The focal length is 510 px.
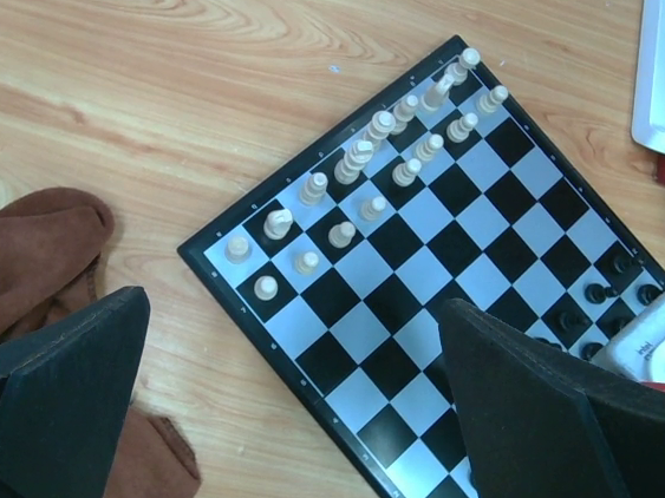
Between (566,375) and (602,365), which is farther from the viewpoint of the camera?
(602,365)

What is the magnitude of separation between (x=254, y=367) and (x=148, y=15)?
0.912 feet

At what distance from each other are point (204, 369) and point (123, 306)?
233 millimetres

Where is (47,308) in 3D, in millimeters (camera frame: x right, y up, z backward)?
(-187, -39, -319)

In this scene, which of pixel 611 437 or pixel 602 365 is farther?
pixel 602 365

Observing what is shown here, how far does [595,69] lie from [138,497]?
490 mm

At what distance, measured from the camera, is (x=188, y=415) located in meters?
0.339

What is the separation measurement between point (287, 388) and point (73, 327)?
265mm

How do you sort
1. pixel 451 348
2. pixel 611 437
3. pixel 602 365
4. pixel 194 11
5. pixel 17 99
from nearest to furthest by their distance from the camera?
pixel 611 437, pixel 451 348, pixel 602 365, pixel 17 99, pixel 194 11

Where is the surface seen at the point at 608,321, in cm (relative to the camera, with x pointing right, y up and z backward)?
(20.6, -5.4, -39.8)

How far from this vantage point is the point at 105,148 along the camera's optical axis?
0.356 m

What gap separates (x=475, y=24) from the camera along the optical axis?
438mm

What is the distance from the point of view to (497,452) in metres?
0.108

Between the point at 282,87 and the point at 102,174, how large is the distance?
0.494 ft

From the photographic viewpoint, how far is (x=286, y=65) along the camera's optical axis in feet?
1.301

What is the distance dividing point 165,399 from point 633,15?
1.684ft

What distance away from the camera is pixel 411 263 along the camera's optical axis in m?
0.373

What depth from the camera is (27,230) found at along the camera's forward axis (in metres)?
0.304

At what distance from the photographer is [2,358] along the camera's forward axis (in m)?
0.087

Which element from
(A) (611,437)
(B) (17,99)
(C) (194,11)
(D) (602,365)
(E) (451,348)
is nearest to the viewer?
(A) (611,437)

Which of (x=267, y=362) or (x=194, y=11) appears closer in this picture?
(x=267, y=362)

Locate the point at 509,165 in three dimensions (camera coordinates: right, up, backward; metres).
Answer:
(0.135, 0.064, -0.403)

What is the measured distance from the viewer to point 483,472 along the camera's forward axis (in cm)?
11.5
